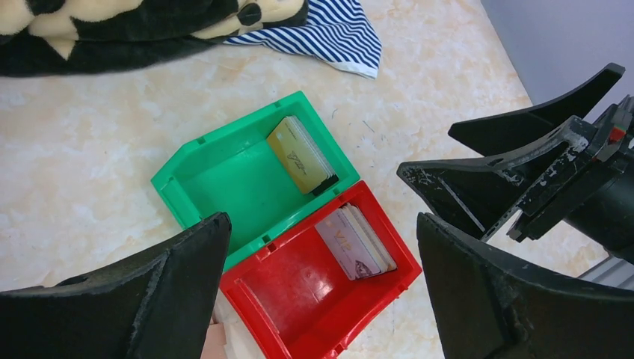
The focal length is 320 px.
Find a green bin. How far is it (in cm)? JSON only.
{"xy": [224, 179], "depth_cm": 38.1}
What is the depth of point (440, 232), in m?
0.120
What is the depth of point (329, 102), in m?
0.464
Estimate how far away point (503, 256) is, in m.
0.094
